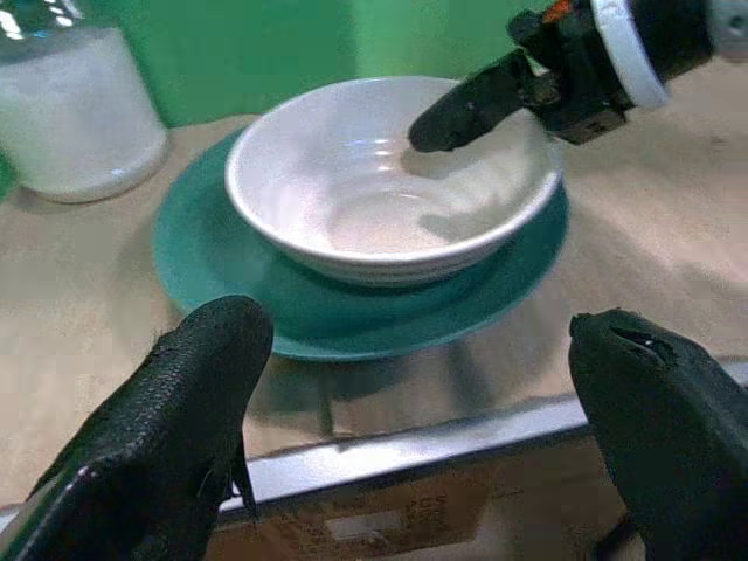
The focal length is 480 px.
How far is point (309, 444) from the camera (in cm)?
19.5
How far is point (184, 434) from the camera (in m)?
0.06
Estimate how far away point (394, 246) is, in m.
0.25
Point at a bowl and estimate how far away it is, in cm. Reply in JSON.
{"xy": [325, 174], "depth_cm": 27.0}
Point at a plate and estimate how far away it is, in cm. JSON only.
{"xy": [212, 256], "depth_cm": 24.5}
